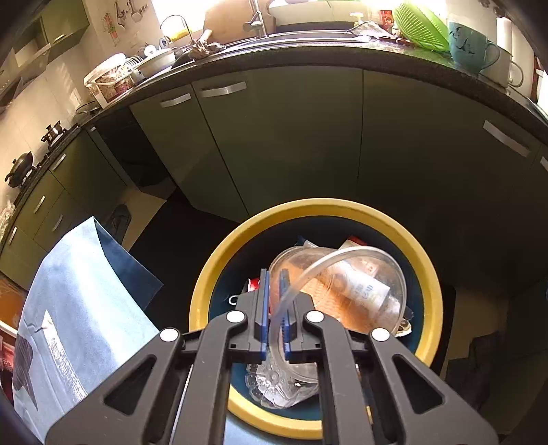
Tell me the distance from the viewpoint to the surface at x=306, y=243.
0.230 m

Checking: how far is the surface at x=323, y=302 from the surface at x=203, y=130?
0.569 m

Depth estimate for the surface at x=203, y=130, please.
0.554 m

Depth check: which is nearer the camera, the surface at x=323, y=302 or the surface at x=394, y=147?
the surface at x=323, y=302

